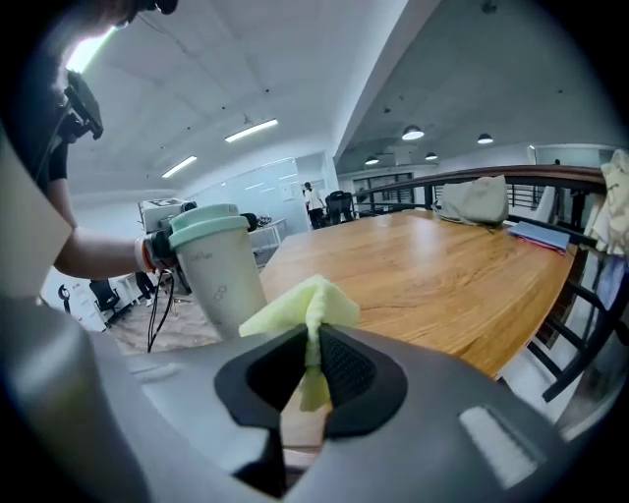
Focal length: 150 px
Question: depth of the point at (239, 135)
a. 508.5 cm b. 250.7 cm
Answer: b.

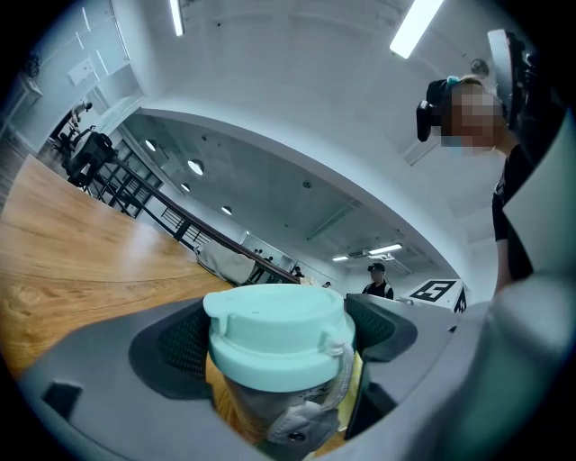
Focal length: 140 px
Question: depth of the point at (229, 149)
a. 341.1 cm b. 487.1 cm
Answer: a.

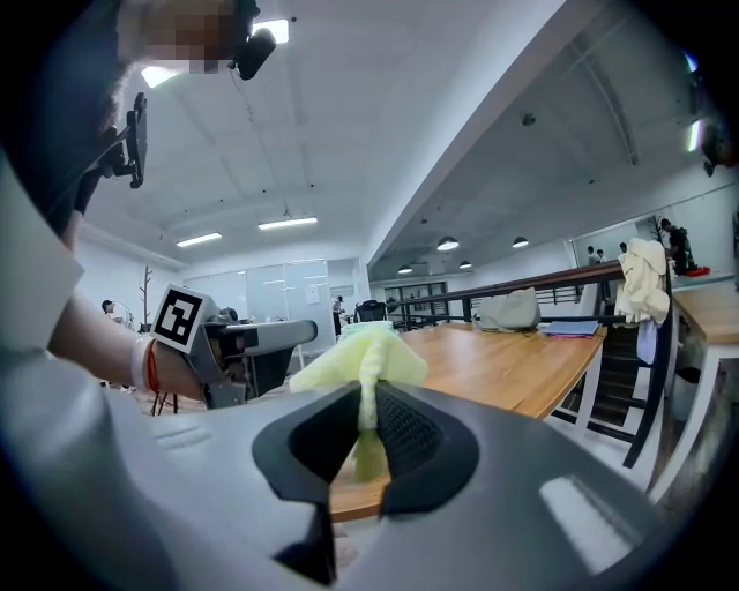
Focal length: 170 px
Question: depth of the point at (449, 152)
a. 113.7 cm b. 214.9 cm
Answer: a.

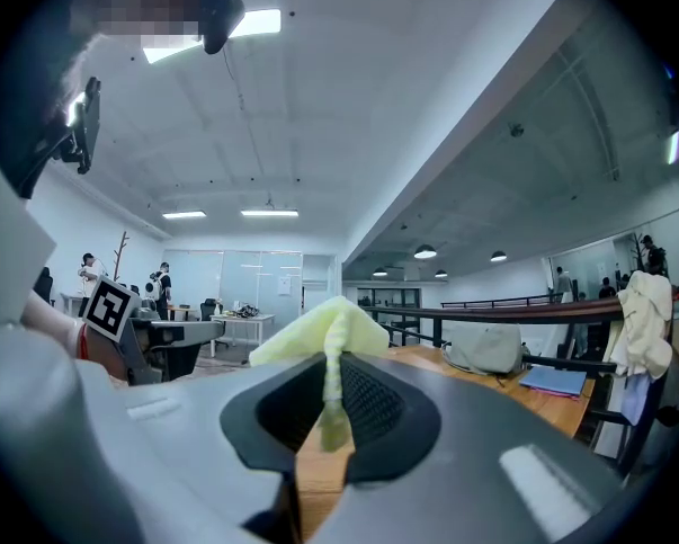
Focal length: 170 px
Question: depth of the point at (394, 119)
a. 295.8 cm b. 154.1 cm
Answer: b.

